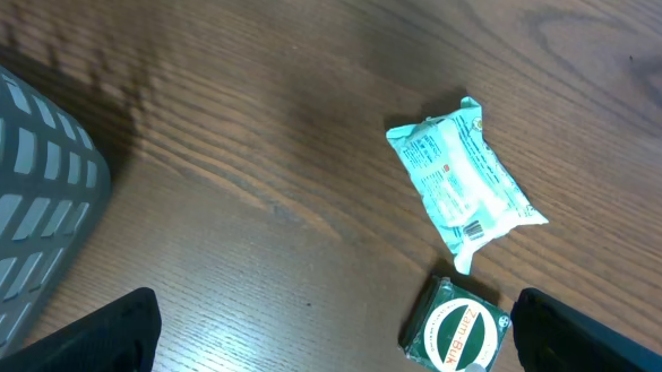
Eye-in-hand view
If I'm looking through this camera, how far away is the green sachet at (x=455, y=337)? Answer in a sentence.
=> Its depth is about 10.5 inches.
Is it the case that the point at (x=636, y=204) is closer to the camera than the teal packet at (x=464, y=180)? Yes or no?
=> No.
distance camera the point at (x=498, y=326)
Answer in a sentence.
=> It's about 10.7 inches away.
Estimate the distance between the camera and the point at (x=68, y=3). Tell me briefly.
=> Maybe 11.8 inches.
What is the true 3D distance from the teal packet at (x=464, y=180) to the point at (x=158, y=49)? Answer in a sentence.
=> They're about 10.5 inches apart.
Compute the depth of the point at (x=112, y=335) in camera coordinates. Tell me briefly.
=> Around 3.0 inches.
